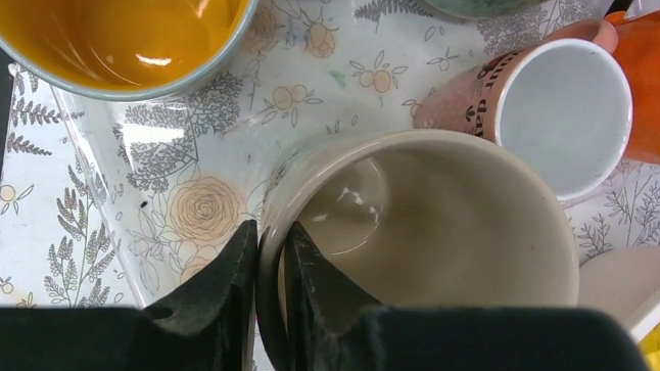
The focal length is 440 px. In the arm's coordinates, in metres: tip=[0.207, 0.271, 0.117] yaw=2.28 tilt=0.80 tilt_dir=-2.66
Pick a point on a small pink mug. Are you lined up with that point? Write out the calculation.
Small pink mug: at (551, 109)
Spot straight below the gripper: (231, 190)
Error right in the picture ≈ 0.136 m
Error up in the picture ≈ 0.042 m
Picture right, in the arm's axes = (cos(yaw), sin(yaw)) = (cos(2.28), sin(2.28)) = (-0.651, 0.759)
Picture up, in the arm's axes = (-sin(yaw), cos(yaw)) = (-0.759, -0.651)
Move = error right × picture right + error up × picture up = 0.136 × (-0.651, 0.759) + 0.042 × (-0.759, -0.651) = (-0.120, 0.076) m
New position = tip + move = (0.207, 0.271) + (-0.120, 0.076) = (0.087, 0.347) m
Distance to move = √((-0.120)² + 0.076²) = 0.142 m
Lined up (within 0.02 m)? 0.142 ≥ 0.02, so no
